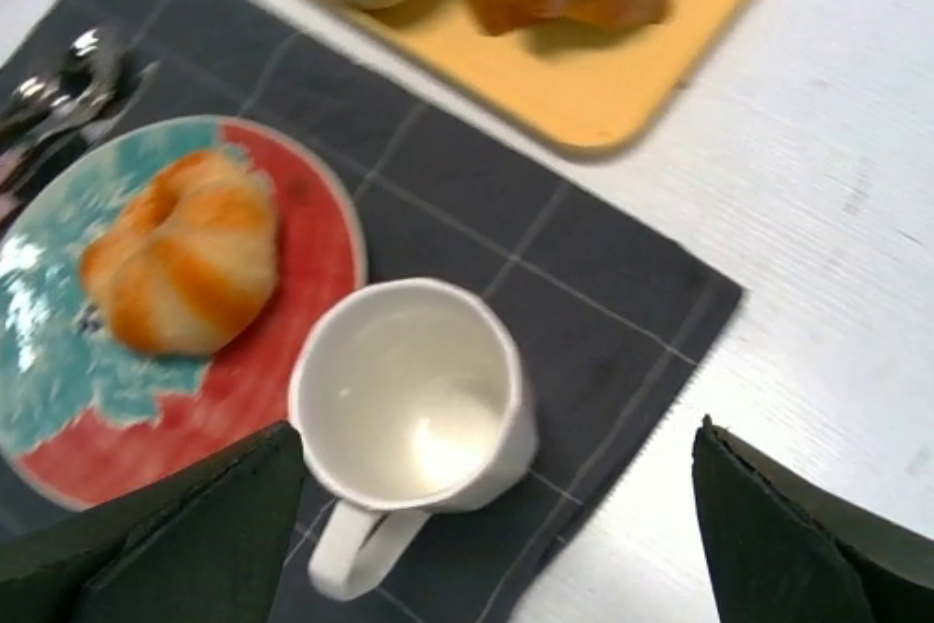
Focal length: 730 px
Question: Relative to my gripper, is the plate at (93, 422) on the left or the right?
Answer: left

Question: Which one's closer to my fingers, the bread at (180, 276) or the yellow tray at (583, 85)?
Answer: bread

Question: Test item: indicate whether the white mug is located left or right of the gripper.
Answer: left

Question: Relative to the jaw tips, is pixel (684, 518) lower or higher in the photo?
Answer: lower

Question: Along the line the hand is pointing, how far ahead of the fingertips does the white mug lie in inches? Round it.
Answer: 4

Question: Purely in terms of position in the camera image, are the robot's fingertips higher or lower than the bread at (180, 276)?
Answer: lower

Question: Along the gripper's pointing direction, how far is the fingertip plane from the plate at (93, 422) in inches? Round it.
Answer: 5

